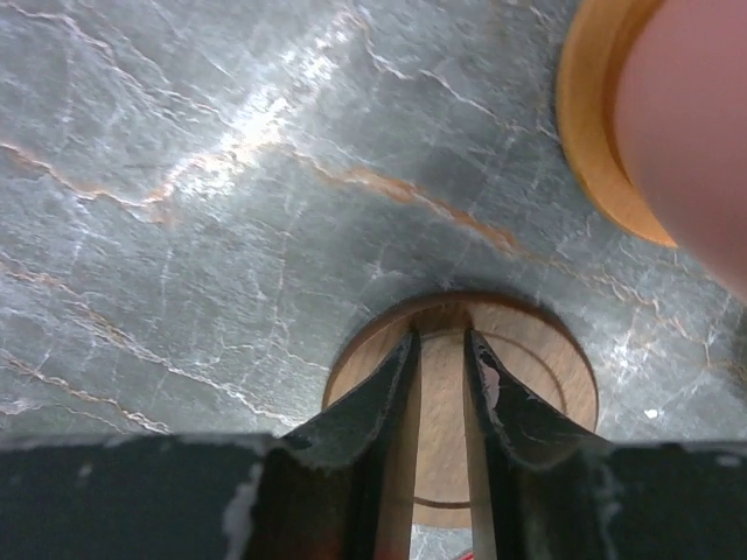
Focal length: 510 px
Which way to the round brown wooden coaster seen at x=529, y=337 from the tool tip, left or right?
For the round brown wooden coaster seen at x=529, y=337, it's right.

